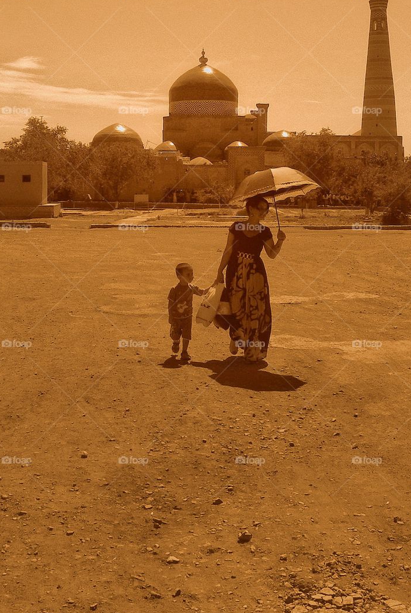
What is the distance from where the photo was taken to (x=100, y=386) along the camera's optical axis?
5.93 meters

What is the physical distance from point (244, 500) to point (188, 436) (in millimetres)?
844

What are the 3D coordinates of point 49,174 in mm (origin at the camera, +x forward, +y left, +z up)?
(48767, 10006, 8523)

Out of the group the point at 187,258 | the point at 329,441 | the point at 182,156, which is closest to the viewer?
the point at 329,441

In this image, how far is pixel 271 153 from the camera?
193ft

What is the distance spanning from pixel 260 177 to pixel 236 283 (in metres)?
0.91

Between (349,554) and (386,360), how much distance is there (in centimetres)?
346

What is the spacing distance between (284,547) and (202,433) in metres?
1.38

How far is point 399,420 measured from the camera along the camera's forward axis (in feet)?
17.8

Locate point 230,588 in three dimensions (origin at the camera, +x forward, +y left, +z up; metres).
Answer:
(3.46, -0.11, -1.29)

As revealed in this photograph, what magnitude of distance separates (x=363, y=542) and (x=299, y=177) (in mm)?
3425

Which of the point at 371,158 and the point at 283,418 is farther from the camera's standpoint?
the point at 371,158

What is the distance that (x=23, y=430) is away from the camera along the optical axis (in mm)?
5115

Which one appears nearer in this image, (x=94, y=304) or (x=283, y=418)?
(x=283, y=418)

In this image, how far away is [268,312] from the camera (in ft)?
21.4

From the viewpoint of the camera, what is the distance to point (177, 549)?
377 cm

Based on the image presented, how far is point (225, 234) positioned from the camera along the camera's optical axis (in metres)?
23.6

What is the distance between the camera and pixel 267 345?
256 inches

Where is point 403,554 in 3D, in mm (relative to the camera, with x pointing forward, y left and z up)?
(3723, -974, -1226)

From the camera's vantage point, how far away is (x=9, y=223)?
2587 cm

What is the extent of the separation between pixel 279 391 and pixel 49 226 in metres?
20.9

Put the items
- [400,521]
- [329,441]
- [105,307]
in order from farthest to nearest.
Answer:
[105,307]
[329,441]
[400,521]

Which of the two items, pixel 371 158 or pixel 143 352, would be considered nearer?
pixel 143 352
